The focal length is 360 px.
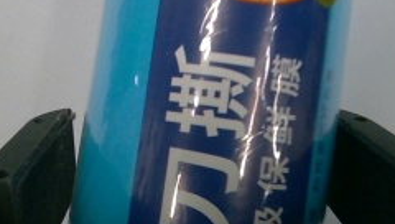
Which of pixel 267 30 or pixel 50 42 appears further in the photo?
pixel 50 42

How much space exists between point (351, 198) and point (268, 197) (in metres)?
0.031

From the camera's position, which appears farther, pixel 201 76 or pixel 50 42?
pixel 50 42

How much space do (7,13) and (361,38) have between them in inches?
4.77

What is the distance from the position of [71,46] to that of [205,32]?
7.6 centimetres

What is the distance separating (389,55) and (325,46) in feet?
0.217

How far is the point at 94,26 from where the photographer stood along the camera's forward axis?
0.121 meters

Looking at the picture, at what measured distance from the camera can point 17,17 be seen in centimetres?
12.1

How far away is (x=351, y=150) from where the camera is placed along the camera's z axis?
0.274 feet

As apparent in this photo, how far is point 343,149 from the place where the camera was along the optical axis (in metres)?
0.085

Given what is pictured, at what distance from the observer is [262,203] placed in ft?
0.203

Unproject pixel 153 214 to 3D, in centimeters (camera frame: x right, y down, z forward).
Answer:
(-0.8, 1.8, 6.1)

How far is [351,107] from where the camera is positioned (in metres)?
0.120

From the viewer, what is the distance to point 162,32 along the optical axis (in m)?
0.062

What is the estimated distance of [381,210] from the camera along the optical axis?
76 mm

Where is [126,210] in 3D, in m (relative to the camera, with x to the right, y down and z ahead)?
(-0.013, 0.017, 0.062)

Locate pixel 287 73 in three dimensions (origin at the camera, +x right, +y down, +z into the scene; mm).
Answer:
(15, -7, 63)

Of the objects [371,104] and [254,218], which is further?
[371,104]

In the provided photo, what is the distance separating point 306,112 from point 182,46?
25mm

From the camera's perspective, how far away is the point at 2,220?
63mm
